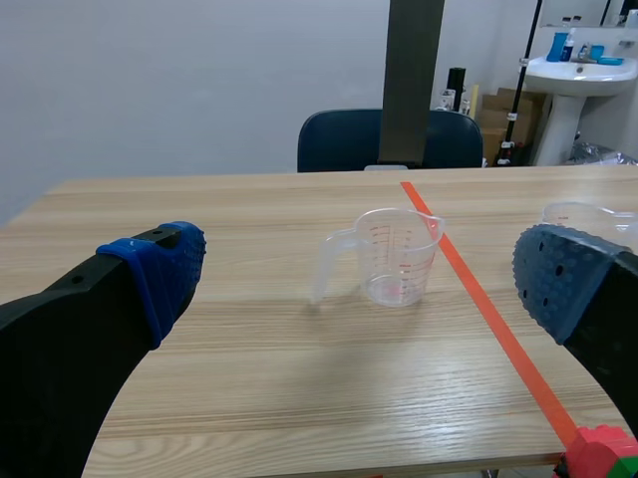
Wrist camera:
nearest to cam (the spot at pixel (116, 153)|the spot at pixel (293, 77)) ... the spot at pixel (116, 153)
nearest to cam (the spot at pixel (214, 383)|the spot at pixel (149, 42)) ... the spot at pixel (214, 383)
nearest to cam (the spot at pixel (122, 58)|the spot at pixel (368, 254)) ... the spot at pixel (368, 254)
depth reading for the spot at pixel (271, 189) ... 28.2 inches
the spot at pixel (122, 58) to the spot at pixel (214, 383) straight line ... 35.6 inches
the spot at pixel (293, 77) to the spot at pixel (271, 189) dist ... 25.9 inches
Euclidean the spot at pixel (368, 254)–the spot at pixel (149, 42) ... 34.8 inches
